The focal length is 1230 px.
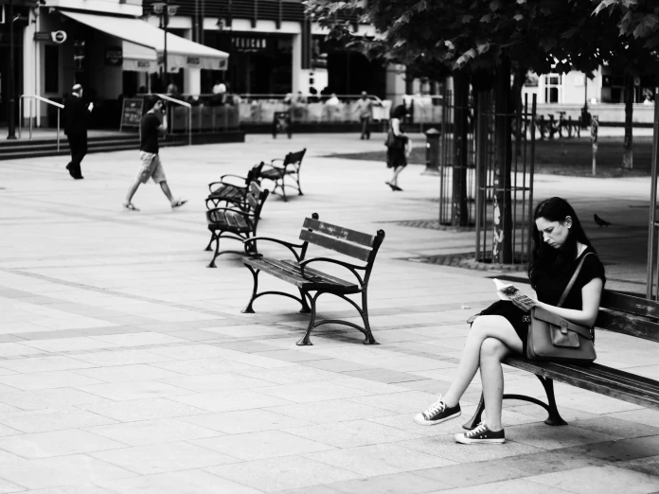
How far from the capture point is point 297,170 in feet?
76.2

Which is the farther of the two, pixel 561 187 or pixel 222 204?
pixel 561 187

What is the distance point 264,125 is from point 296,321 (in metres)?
39.2

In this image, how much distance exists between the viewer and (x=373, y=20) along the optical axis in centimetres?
1422

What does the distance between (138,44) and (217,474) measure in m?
35.9

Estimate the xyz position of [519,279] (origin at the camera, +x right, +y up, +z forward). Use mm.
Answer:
(2054, -353, 13383)

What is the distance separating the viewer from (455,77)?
18.2 m

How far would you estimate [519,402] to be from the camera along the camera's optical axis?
7924 millimetres

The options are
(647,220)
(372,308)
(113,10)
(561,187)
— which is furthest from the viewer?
(113,10)

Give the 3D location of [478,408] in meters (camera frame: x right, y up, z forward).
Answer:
(0.85, -0.92, 7.05)

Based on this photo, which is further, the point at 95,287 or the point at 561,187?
the point at 561,187

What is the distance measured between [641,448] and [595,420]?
0.61m

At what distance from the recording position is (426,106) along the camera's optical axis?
177 feet

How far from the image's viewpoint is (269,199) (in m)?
22.9

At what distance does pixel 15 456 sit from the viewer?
20.8 feet

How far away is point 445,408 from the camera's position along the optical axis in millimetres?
6984

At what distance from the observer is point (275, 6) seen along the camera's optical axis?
55945mm

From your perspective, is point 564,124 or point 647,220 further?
point 564,124

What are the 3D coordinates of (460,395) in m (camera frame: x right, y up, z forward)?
(0.74, -0.83, 6.95)

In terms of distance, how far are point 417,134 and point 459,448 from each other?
150 ft

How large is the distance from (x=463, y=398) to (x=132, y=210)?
491 inches

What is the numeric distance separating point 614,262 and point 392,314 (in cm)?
505

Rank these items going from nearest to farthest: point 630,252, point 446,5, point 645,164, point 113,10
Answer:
point 446,5 < point 630,252 < point 645,164 < point 113,10
